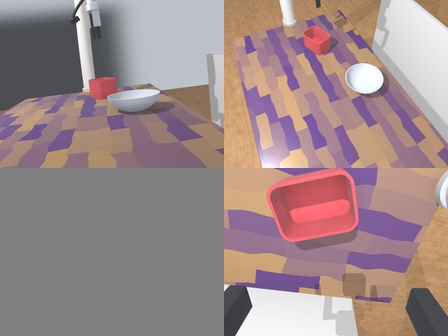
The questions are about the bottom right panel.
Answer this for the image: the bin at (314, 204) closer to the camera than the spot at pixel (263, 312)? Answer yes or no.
Yes

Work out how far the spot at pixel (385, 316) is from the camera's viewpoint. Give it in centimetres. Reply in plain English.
The camera is separated from the spot at pixel (385, 316) by 160.3 centimetres.

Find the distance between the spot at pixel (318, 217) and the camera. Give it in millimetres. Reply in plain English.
The camera is separated from the spot at pixel (318, 217) by 362 millimetres.

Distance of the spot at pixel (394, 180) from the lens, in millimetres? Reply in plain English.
The z-distance from the camera to the spot at pixel (394, 180) is 333 millimetres.

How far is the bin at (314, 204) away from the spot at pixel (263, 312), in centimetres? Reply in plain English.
The 3D distance between the bin at (314, 204) and the spot at pixel (263, 312) comes to 66.0 centimetres.

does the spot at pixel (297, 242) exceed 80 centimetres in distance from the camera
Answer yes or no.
No

